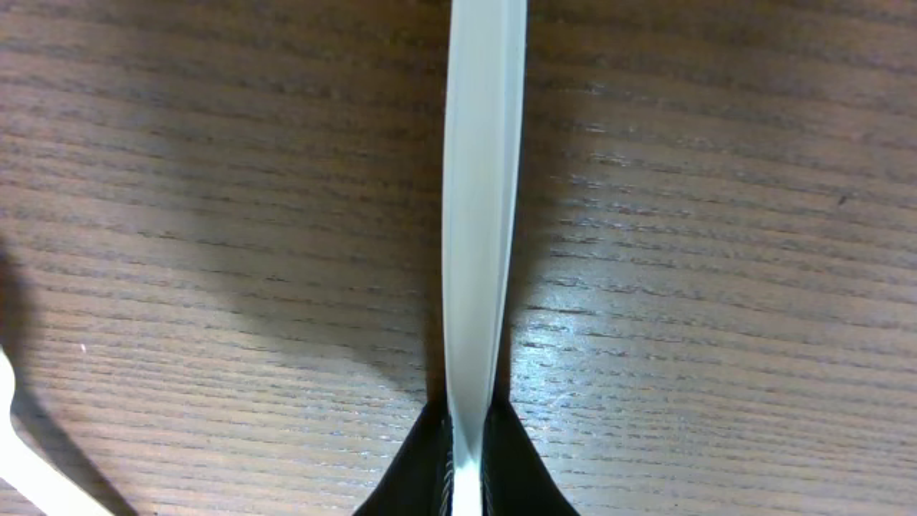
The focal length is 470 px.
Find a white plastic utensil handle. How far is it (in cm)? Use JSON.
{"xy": [466, 291], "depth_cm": 7.7}
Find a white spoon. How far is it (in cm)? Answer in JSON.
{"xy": [43, 485], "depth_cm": 10.6}
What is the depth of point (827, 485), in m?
0.112
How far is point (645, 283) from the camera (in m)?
0.077
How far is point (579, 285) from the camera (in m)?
0.077
